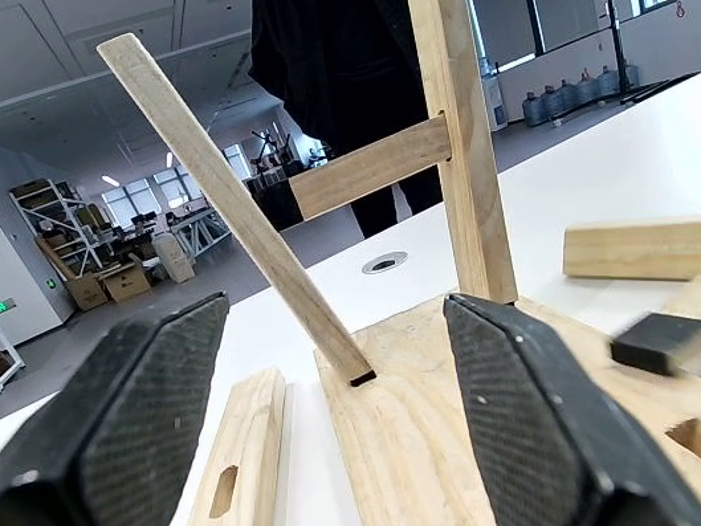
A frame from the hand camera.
What's the z-distance of the spot at pixel 322,447 from the camera?
Options: 13.9 cm | 22.3 cm | 35.7 cm | 8.7 cm
22.3 cm
Is the spot at pixel 392,245 in front of the spot at pixel 627,337, as seen from the camera?
Options: Yes | No
No
How far back from the spot at pixel 618,264 is the spot at pixel 631,126 along the optical axis?
Options: 17.9 cm | 38.6 cm
38.6 cm
what depth is the spot at pixel 433,406 at
Options: 10.4 cm | 57.4 cm | 18.3 cm | 32.4 cm
18.3 cm
i need the depth for the spot at pixel 665,355
Options: 2.2 cm | 4.2 cm | 8.1 cm | 15.7 cm
15.7 cm
